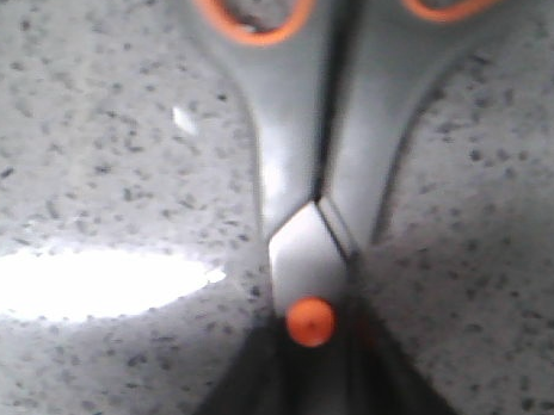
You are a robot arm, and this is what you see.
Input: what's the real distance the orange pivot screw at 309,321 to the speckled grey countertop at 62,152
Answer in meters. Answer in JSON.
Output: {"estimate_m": 0.060}
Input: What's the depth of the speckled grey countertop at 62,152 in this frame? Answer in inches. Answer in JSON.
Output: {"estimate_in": 4.8}
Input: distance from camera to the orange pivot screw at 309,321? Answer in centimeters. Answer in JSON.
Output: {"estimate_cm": 11.4}
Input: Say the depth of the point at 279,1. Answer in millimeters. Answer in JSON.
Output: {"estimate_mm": 115}
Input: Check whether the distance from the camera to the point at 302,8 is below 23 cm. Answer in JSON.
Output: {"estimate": true}
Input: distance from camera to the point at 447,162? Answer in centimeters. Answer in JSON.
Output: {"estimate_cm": 11.8}
